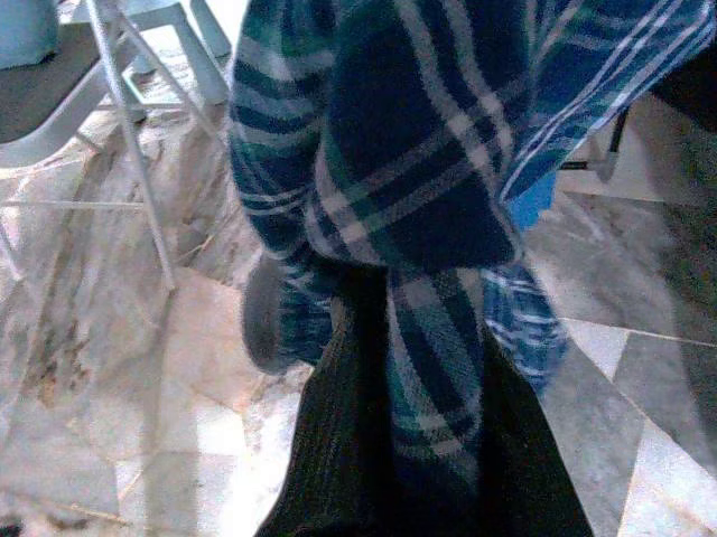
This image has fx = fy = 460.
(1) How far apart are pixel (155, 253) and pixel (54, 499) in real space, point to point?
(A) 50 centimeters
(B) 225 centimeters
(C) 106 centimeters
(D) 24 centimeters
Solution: A
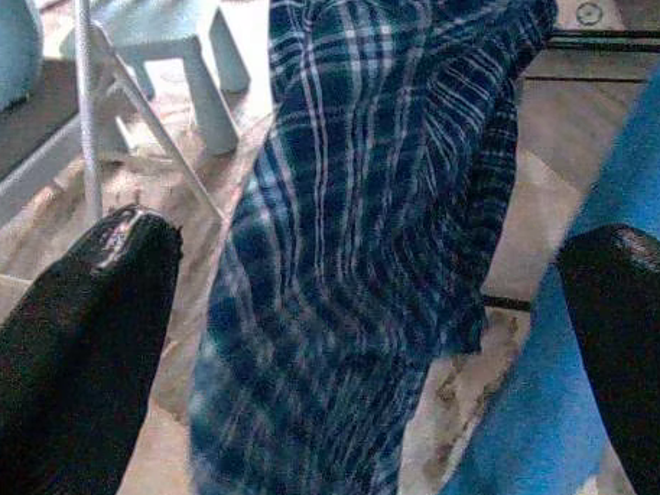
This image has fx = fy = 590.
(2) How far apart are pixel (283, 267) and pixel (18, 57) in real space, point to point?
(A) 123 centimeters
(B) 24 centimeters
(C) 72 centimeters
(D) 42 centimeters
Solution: C
